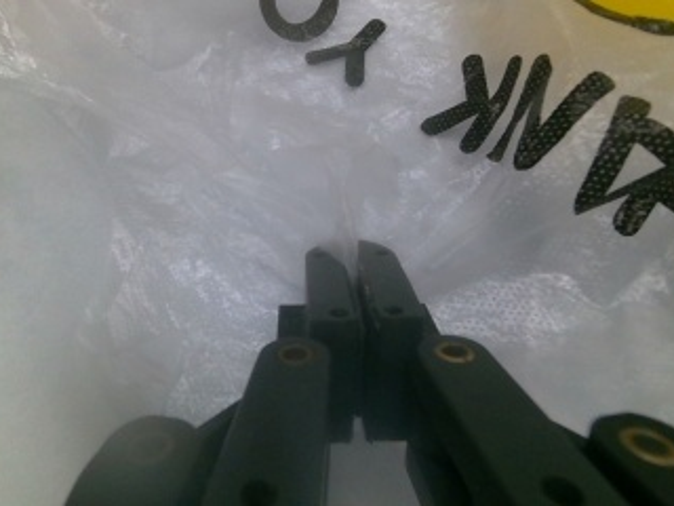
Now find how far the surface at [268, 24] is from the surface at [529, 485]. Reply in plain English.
Measured point to point, the surface at [529, 485] and the surface at [268, 24] are 5.6 in apart.
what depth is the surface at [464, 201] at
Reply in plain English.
The distance from the camera to the surface at [464, 201] is 4.5 in.
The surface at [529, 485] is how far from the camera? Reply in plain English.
In camera coordinates, the surface at [529, 485] has a depth of 1.9 in.
